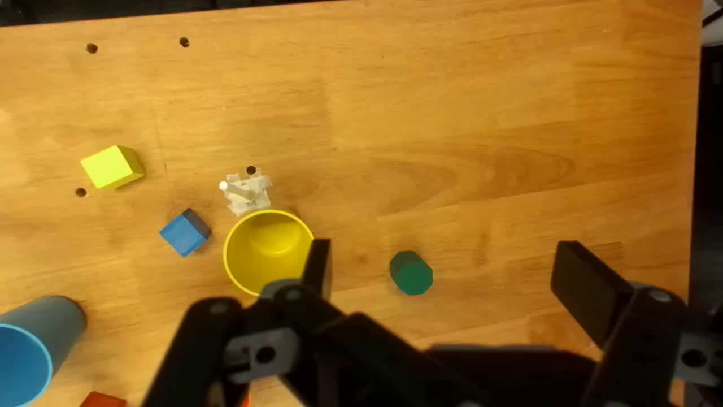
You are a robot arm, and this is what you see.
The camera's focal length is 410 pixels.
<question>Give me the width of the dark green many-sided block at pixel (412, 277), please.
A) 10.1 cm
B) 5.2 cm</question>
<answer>B</answer>
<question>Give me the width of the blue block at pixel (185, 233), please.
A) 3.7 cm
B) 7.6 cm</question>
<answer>A</answer>
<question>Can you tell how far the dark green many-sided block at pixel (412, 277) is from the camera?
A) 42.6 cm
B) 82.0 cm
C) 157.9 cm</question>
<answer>A</answer>
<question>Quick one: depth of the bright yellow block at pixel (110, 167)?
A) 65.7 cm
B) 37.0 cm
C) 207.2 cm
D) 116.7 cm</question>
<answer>B</answer>
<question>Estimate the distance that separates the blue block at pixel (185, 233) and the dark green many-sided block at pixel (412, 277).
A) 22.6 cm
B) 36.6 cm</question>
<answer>A</answer>
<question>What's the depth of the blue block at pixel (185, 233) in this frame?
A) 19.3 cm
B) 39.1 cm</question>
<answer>B</answer>
